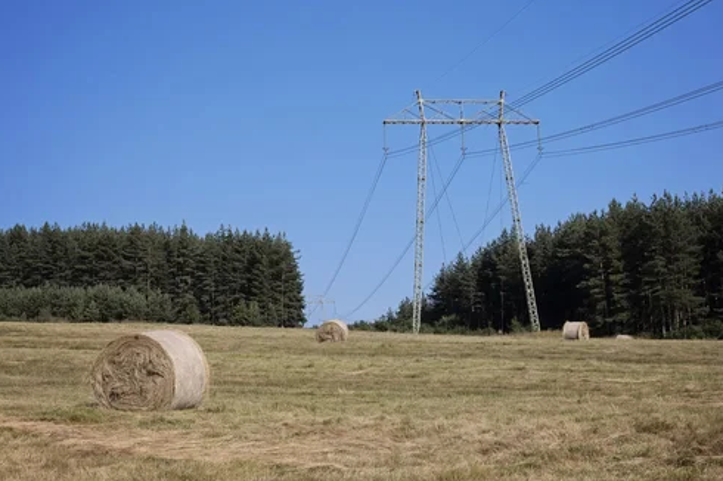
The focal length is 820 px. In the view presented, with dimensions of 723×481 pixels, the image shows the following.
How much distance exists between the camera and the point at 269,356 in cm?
3450

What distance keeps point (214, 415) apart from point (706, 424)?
909 centimetres

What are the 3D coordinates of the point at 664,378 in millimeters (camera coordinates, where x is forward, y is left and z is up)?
(23460, -8648, -3934)

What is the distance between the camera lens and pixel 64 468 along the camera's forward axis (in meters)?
10.6

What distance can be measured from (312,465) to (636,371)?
18.2 meters

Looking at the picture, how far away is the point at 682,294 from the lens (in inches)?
2926

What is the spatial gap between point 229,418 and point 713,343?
112 ft

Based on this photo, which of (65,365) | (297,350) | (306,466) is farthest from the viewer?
(297,350)

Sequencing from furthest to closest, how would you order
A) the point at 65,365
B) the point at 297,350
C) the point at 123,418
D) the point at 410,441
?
the point at 297,350, the point at 65,365, the point at 123,418, the point at 410,441

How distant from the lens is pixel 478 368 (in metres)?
28.1

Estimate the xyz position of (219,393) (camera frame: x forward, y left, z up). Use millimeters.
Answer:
(21278, 3707, -3973)

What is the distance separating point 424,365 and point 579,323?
86.2ft

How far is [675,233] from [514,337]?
2838 cm

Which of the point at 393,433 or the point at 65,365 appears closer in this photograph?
the point at 393,433

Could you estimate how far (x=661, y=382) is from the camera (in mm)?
22155

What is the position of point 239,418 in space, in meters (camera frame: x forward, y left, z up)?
(15.62, 2.32, -3.39)

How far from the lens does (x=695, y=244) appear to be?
78502 millimetres

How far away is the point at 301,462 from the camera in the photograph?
36.4 feet

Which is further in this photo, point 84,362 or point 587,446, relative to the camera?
point 84,362

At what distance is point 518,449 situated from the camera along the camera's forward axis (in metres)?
11.8

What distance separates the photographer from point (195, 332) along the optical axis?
5492cm

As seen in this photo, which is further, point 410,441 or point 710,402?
point 710,402

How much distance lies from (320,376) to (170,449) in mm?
13415
